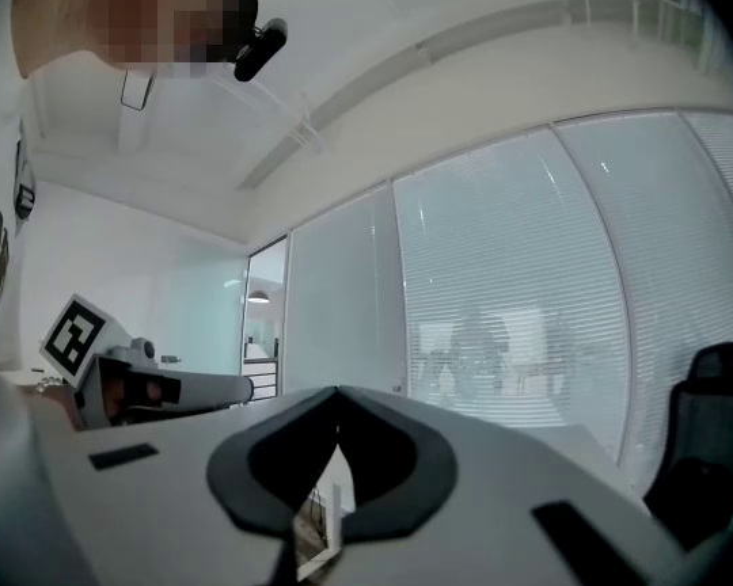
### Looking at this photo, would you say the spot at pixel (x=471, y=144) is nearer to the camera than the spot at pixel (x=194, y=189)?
yep

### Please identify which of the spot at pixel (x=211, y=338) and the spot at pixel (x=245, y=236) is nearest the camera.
spot at pixel (x=211, y=338)

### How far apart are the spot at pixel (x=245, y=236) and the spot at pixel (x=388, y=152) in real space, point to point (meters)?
2.17

